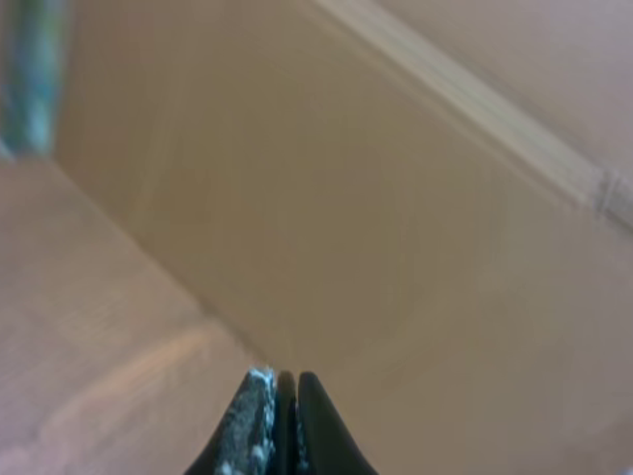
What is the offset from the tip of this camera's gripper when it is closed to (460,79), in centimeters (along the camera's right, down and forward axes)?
(12.6, -16.7, 26.9)

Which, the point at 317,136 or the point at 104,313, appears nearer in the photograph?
the point at 317,136

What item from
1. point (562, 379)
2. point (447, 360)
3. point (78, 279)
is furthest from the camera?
point (78, 279)

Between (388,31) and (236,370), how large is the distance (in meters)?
0.451

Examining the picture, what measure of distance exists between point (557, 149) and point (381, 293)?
0.721 feet

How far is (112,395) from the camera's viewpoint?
479 mm

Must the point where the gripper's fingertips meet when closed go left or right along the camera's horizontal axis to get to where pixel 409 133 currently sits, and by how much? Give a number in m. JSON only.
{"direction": "right", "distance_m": 0.091}

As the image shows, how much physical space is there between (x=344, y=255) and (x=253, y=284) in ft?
0.494

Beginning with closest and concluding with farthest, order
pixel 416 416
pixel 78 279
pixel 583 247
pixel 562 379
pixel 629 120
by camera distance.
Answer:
pixel 629 120, pixel 583 247, pixel 562 379, pixel 416 416, pixel 78 279

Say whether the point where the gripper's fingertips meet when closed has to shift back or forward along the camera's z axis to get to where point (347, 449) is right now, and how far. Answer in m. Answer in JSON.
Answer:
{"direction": "back", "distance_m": 0.033}

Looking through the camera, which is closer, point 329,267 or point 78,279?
point 329,267

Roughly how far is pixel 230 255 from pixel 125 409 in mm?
222

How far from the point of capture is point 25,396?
0.433 metres

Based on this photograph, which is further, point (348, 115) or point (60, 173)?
point (60, 173)

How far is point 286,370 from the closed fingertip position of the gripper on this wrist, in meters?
0.529

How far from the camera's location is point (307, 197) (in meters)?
0.480

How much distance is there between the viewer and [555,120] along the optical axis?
0.344m

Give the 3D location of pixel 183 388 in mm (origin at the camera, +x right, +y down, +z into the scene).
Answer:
(-166, 189, 526)

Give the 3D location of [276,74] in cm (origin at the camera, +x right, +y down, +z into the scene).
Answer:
(-4.2, -17.0, 44.2)

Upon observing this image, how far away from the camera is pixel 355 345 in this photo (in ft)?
1.722

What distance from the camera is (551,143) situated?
1.153ft

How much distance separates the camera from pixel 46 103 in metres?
0.606

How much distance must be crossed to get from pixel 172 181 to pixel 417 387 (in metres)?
0.408

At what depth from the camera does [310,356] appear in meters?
0.569

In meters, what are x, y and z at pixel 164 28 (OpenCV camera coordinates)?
(-0.179, -0.246, 0.490)

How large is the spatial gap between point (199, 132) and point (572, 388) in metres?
0.485

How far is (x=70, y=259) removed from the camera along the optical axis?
0.569m
